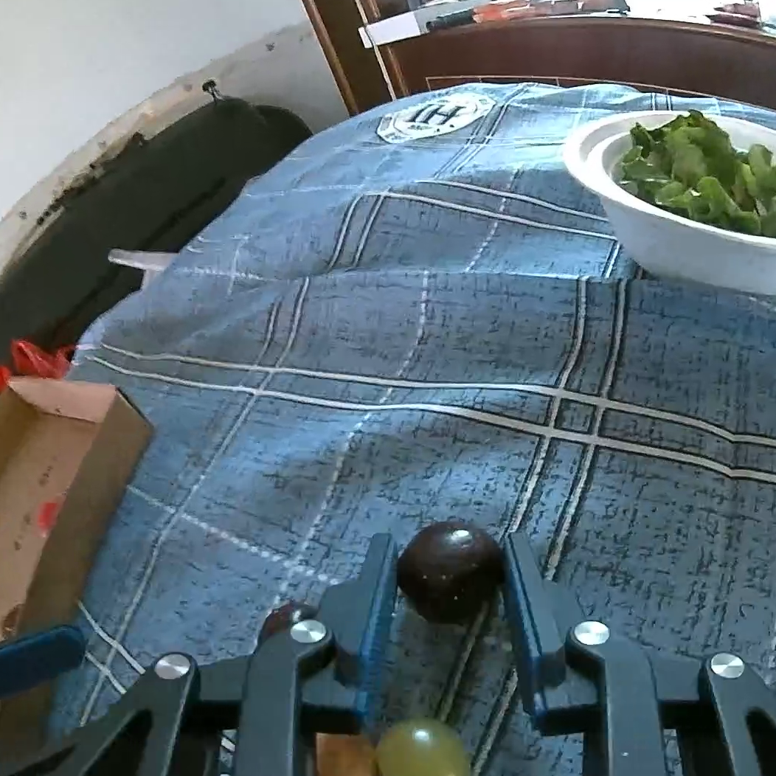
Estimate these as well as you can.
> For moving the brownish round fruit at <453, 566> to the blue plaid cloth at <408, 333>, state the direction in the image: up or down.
Up
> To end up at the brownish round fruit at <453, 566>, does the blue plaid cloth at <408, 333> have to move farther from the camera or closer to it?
Closer
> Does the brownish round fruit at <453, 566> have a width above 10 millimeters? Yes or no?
Yes
